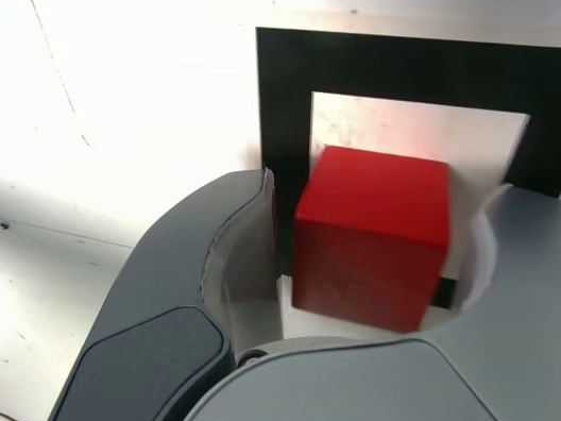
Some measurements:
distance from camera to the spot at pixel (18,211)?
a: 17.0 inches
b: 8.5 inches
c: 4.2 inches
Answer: b
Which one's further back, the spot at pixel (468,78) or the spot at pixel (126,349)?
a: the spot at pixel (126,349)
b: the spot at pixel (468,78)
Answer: b
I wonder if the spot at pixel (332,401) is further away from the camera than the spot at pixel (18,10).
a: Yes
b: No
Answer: b
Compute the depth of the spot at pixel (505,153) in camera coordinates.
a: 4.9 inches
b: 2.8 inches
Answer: a
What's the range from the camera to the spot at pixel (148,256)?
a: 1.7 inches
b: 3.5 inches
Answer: b
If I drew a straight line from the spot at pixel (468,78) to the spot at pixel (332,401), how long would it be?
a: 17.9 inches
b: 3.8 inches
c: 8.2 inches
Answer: b
